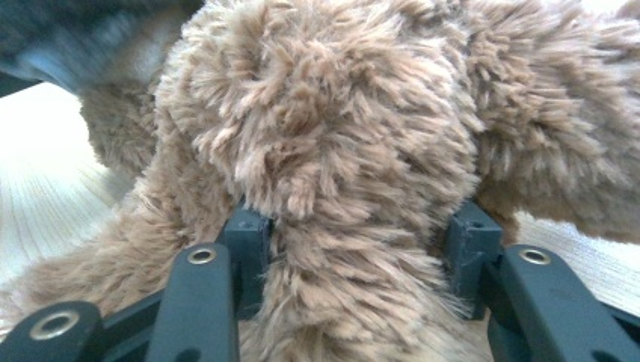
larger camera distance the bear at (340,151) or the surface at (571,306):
The bear at (340,151).
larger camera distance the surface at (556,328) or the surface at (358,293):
The surface at (358,293).
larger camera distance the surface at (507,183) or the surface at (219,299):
The surface at (507,183).
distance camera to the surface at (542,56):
7.8 centimeters.
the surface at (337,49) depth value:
7.4 centimeters.
